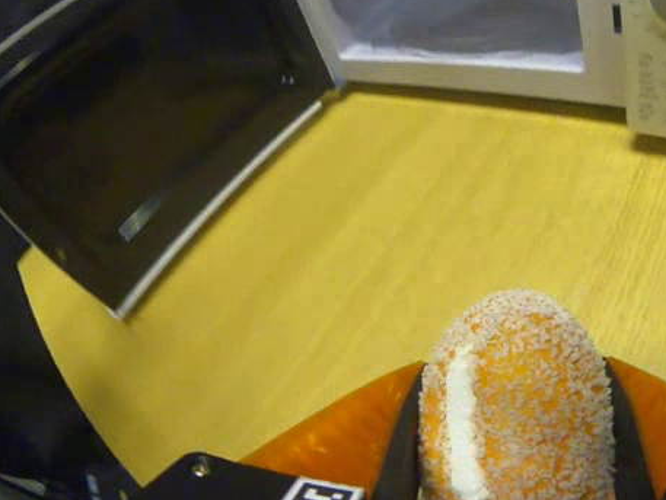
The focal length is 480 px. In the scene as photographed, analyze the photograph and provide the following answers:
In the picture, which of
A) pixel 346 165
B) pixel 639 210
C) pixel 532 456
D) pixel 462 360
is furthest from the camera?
pixel 346 165

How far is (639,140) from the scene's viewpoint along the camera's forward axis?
275mm

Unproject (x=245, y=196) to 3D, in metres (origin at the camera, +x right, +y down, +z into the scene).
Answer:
(-0.085, -0.054, 0.443)

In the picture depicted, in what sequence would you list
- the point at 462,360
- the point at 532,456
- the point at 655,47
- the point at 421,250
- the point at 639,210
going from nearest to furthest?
1. the point at 532,456
2. the point at 462,360
3. the point at 655,47
4. the point at 639,210
5. the point at 421,250

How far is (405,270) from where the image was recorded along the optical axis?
304 mm

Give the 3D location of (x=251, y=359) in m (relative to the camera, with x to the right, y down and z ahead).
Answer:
(-0.061, 0.085, 0.318)

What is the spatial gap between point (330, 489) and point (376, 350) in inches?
7.90

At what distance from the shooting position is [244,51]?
0.394 meters

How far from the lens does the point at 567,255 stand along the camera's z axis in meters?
0.253

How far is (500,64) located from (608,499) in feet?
1.136

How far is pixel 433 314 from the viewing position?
0.274m

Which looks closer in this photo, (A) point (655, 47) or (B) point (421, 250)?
(A) point (655, 47)

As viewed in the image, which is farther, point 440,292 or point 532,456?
point 440,292

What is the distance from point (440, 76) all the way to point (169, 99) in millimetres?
243

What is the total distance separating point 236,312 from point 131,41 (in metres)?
0.248

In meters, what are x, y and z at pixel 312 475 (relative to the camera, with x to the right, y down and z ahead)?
(-0.009, 0.054, 0.090)

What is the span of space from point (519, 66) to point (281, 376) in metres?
0.309

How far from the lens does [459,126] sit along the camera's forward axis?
0.372 meters

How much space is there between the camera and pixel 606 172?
27.4cm

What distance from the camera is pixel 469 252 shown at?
288 mm

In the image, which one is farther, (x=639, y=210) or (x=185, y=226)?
(x=185, y=226)

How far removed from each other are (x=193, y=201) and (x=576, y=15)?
37.6 cm

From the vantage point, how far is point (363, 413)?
118mm
